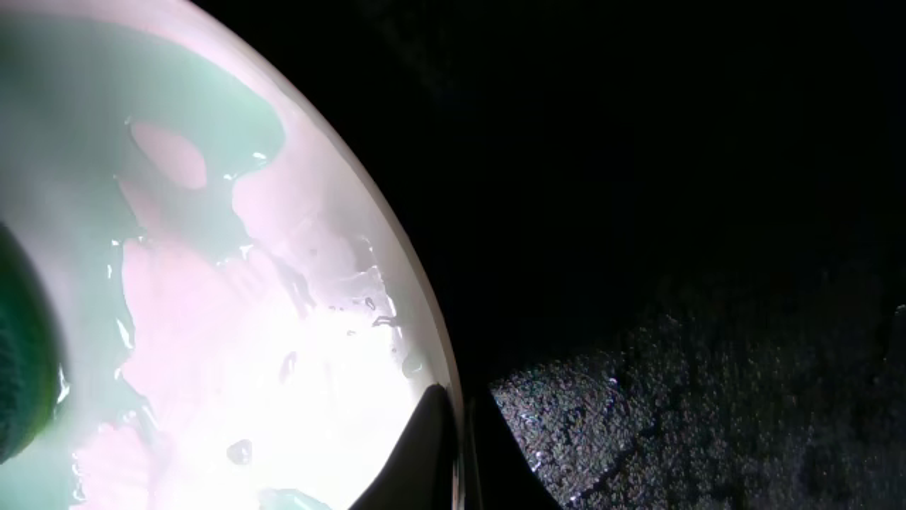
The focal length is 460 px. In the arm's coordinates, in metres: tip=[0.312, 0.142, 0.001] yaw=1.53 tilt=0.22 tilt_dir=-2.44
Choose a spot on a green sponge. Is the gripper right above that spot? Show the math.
Green sponge: pixel (30, 356)
Spot straight below the gripper: (453, 399)
Gap right in the image ≈ -0.113 m
Gap up in the image ≈ 0.000 m
Image right, in the arm's axes = (cos(yaw), sin(yaw)) = (cos(1.53), sin(1.53)) = (0.041, 0.999)
Image up, in the arm's axes = (-sin(yaw), cos(yaw)) = (-0.999, 0.041)
Move = gap right × image right + gap up × image up = -0.113 × (0.041, 0.999) + 0.000 × (-0.999, 0.041) = (-0.005, -0.113) m
New position = tip + move = (0.312, 0.142) + (-0.005, -0.113) = (0.307, 0.029) m
Length of the move = √((-0.005)² + (-0.113)²) = 0.113 m
Lined up (within 0.02 m)? 0.113 ≥ 0.02, so no
